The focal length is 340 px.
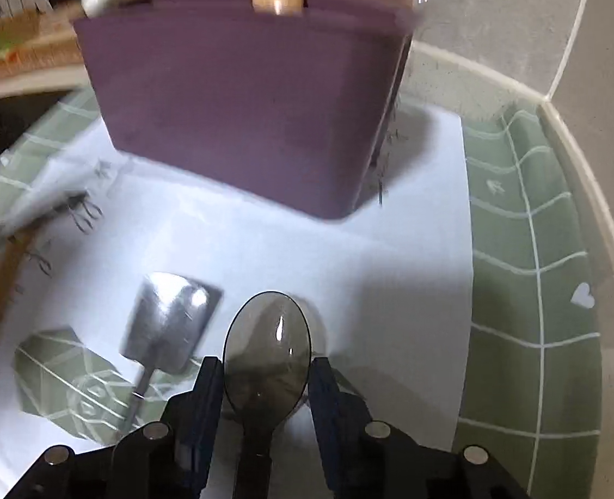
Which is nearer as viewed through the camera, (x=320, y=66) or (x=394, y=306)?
(x=320, y=66)

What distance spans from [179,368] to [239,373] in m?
0.028

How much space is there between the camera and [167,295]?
0.146 meters

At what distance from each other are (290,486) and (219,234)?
0.408 ft

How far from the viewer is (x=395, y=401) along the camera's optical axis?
0.416 ft

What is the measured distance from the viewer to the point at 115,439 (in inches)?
4.03

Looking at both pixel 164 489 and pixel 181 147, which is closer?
pixel 164 489

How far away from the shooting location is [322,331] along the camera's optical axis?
0.469ft

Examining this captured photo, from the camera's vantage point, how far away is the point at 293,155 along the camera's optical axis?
15.5 centimetres

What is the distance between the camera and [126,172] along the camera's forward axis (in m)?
0.194

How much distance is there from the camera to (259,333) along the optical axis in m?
0.135

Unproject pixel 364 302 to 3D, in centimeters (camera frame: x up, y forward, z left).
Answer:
(-2.4, 15.4, -2.7)

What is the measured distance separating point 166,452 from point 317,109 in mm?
131

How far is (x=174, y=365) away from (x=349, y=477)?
0.301 feet

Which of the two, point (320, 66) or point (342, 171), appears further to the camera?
point (342, 171)

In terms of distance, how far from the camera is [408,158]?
0.744ft

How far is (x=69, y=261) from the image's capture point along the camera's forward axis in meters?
0.151

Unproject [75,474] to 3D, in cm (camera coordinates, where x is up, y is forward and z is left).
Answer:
(-5.2, 5.0, 5.2)

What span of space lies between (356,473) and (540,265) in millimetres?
175

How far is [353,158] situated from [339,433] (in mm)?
114

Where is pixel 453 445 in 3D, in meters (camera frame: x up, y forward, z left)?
(-0.080, 0.115, -0.065)

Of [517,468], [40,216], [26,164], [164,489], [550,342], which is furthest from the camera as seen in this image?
[26,164]

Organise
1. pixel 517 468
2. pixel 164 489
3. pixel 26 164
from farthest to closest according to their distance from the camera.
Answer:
pixel 26 164
pixel 517 468
pixel 164 489
